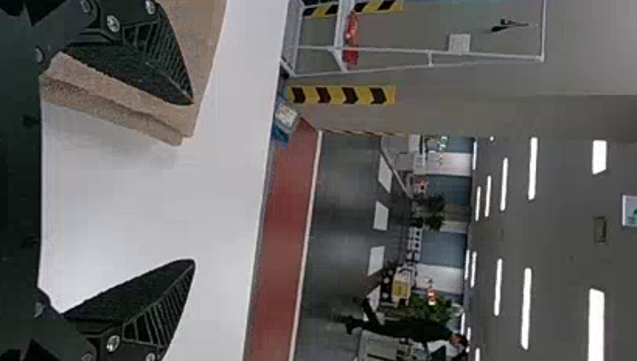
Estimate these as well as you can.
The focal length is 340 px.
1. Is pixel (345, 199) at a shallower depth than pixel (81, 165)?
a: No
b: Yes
a: No
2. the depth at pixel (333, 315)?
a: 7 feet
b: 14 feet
b: 14 feet
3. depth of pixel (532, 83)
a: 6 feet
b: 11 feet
a: 6 feet
